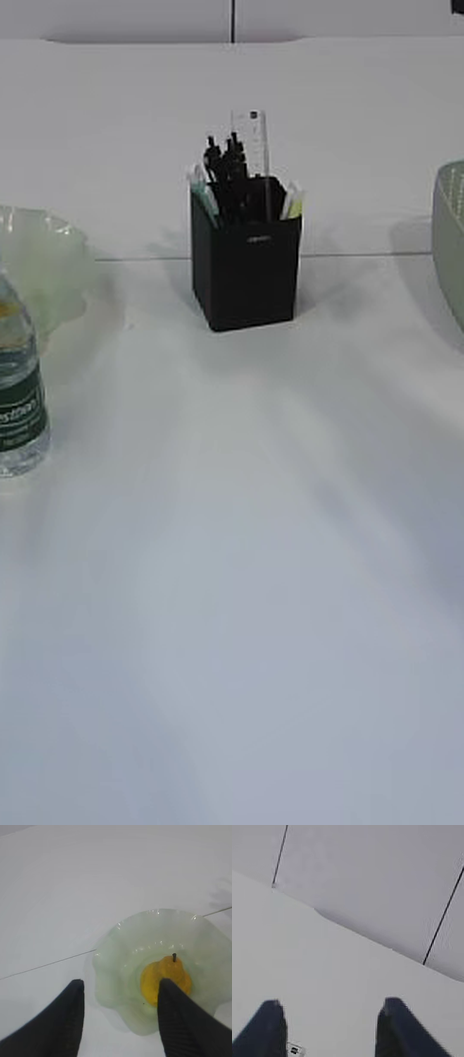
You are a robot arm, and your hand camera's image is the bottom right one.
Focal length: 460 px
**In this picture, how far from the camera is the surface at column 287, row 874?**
107.3 cm

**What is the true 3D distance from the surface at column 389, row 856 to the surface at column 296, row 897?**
25.9 cm

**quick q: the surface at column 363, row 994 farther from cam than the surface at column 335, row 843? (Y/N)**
N

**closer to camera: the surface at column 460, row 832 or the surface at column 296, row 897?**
the surface at column 460, row 832

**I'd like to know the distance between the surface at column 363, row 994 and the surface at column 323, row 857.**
35.2 cm

